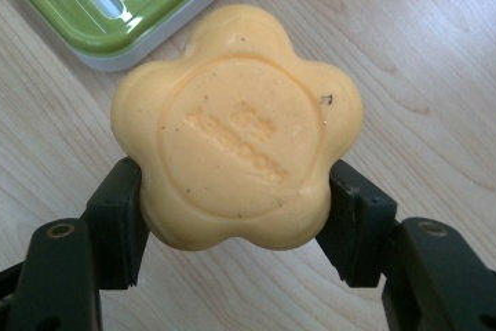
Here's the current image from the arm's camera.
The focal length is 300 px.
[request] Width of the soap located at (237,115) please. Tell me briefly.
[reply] 2.4 inches or so.
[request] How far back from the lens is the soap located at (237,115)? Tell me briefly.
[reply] About 2.7 inches.
